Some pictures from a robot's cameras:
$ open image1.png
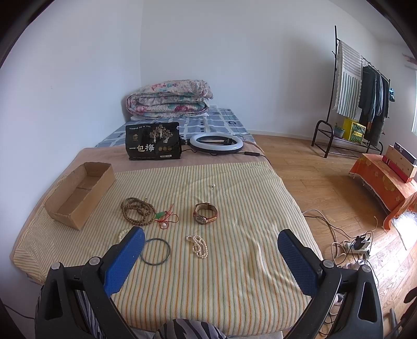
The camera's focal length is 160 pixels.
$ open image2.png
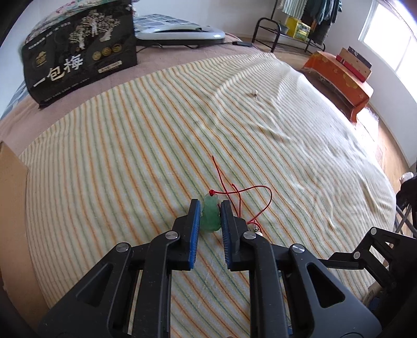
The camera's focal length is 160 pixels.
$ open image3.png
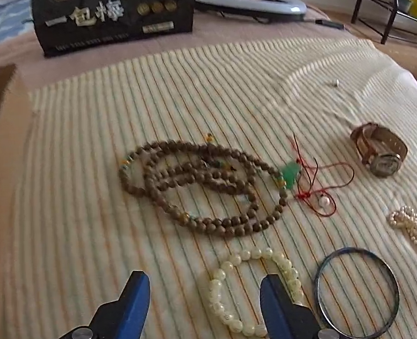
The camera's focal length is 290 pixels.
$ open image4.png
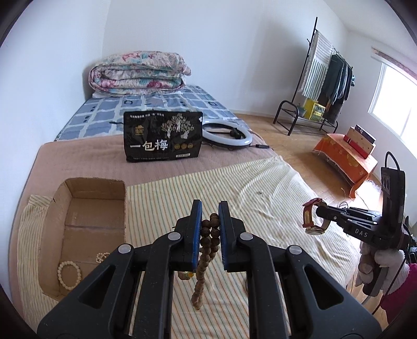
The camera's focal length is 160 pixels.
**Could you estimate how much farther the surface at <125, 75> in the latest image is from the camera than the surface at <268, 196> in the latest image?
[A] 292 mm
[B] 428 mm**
B

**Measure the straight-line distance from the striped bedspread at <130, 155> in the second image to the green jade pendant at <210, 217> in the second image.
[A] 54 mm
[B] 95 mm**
B

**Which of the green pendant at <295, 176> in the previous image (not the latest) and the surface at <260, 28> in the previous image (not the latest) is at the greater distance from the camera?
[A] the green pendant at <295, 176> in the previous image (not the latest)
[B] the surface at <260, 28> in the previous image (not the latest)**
B

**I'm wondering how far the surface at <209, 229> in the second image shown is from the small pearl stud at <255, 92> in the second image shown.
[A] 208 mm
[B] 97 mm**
A

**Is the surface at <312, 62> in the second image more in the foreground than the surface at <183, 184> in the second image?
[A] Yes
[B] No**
B

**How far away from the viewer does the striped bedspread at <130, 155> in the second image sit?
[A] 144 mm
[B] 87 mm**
A

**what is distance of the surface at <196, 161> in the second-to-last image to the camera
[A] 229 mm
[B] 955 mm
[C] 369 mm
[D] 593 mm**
A

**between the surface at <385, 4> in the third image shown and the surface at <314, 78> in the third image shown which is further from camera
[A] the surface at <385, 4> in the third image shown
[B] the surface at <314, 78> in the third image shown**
A

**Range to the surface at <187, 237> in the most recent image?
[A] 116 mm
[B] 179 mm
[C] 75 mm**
C

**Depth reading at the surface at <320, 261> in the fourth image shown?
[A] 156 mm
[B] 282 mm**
B

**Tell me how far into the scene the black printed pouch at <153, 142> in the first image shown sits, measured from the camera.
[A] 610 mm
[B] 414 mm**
A

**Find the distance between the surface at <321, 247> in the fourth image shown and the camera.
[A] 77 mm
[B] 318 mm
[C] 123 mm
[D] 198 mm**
B

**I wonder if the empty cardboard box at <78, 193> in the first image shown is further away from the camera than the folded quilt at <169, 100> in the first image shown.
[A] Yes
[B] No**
B

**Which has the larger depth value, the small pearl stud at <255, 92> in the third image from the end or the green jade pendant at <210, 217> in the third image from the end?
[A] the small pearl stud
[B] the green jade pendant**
A

